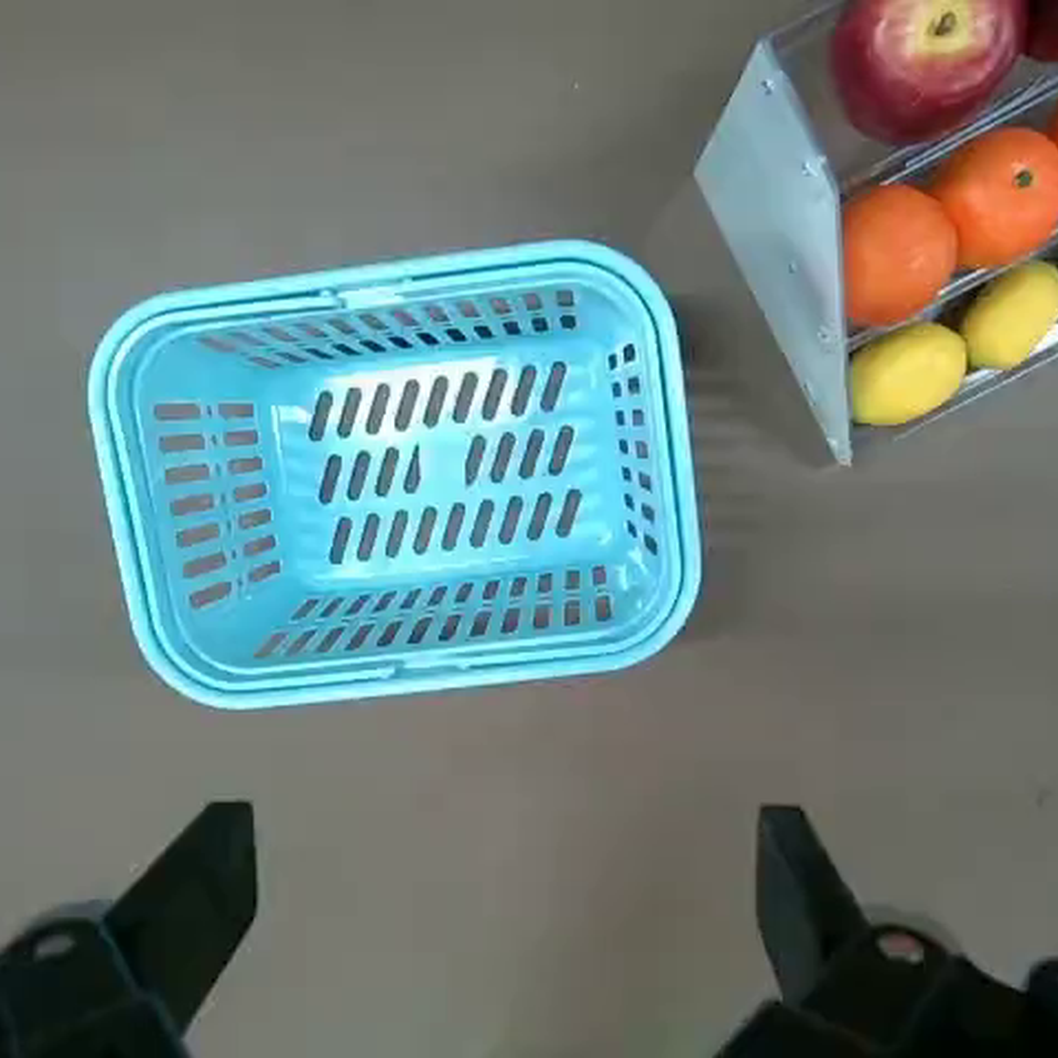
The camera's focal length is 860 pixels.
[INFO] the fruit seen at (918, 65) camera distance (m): 0.360
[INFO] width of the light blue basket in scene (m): 0.319
